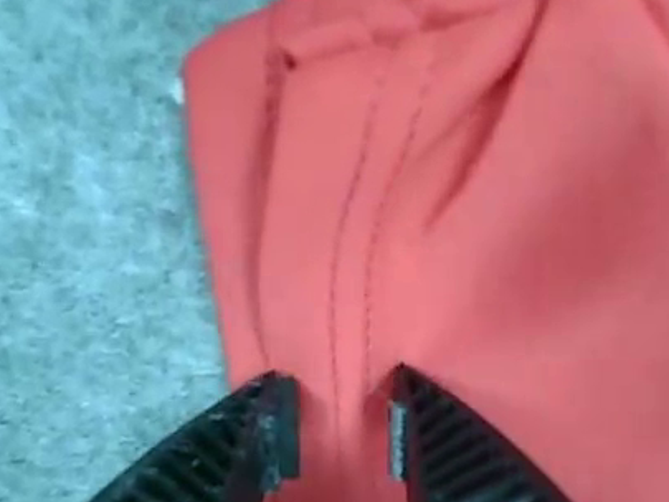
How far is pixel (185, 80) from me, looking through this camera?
4.1in

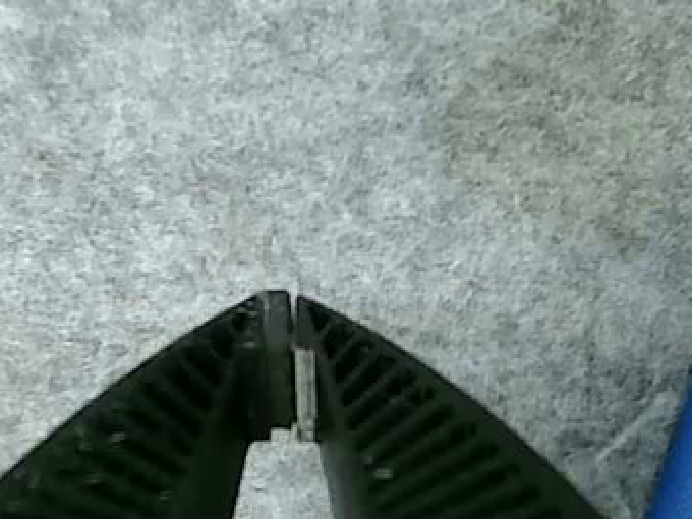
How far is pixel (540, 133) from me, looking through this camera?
6.2in

